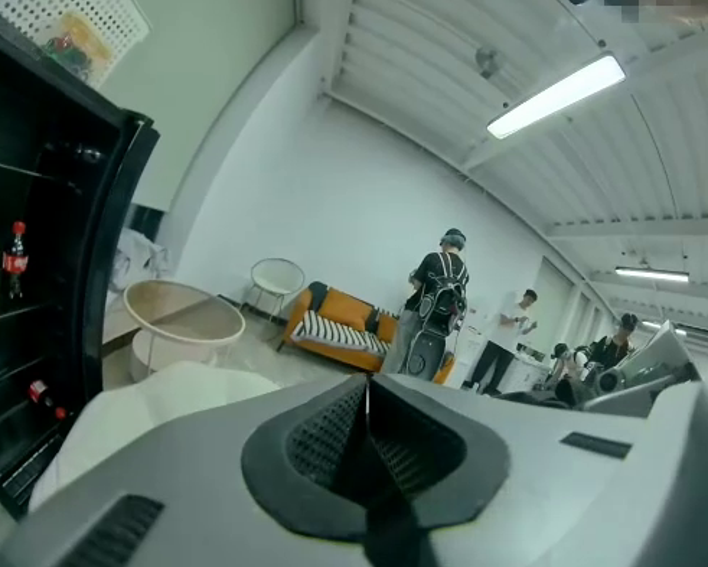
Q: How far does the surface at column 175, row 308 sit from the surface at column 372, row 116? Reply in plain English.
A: Just about 2.70 m.
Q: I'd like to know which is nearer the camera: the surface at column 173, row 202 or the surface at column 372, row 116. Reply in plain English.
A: Going with the surface at column 173, row 202.
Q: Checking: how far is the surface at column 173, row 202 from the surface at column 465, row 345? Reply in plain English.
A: They're about 3.20 m apart.
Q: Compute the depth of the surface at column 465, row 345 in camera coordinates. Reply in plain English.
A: I'd estimate 2.52 m.
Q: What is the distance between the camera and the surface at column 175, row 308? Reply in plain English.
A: About 1.15 m.
